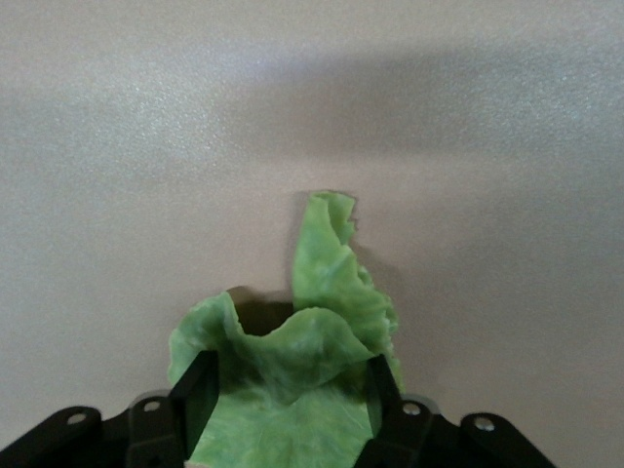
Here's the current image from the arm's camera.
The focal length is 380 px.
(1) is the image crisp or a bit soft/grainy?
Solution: a bit soft and grainy
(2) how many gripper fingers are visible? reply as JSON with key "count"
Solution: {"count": 2}
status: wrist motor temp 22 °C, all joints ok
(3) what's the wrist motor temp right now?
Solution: The wrist motor is at 22 °C.
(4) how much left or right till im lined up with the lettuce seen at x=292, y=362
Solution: It comes to 0.002 m to the right.
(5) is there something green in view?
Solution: yes, there is
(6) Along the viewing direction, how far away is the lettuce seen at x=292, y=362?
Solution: 0.135 m or so.
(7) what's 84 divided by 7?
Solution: 12
